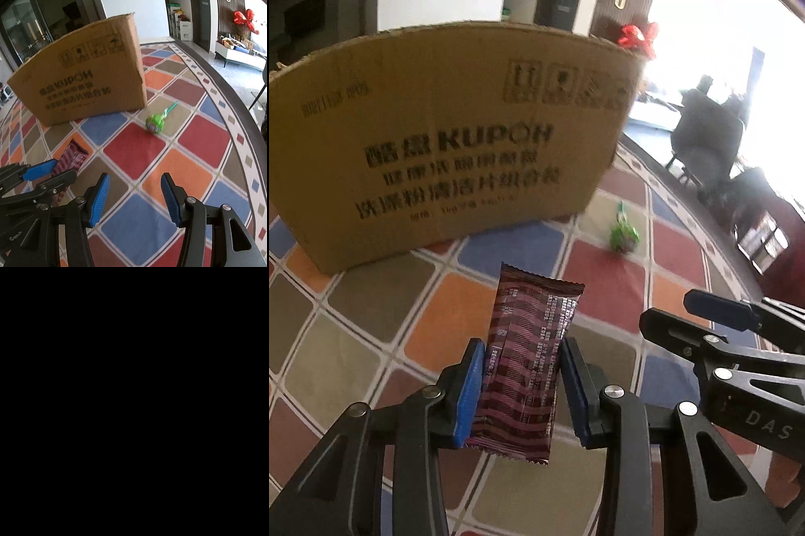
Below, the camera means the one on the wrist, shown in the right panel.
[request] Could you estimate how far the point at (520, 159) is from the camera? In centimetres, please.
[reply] 14.3 centimetres
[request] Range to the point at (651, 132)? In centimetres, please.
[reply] 245.0 centimetres
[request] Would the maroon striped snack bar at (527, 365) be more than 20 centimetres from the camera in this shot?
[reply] No
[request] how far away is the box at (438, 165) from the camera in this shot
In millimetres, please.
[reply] 122 millimetres
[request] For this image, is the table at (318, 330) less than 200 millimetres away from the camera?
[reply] Yes
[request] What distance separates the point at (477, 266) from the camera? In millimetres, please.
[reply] 177 millimetres
